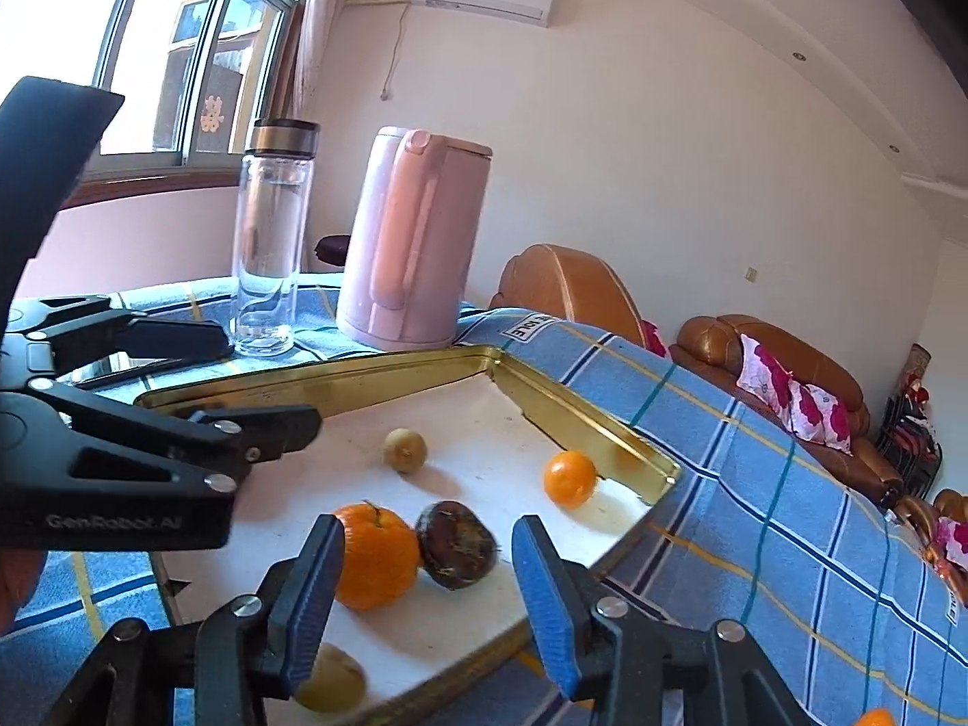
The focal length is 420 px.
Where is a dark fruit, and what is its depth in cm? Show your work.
Pixel: (455, 555)
Edge pixels: (424, 509), (480, 580)
Span in the image = sqrt((480 - 424)^2 + (580 - 509)^2) = 90 px
True span: about 4.1 cm
Depth = focal length * true span / span in the image = 420 * 4.1 / 90 = 19.1 cm
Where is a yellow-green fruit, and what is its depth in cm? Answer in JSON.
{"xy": [334, 683], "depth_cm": 12.3}
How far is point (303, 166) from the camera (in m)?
0.301
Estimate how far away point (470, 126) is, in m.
1.939
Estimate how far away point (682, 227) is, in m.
2.005
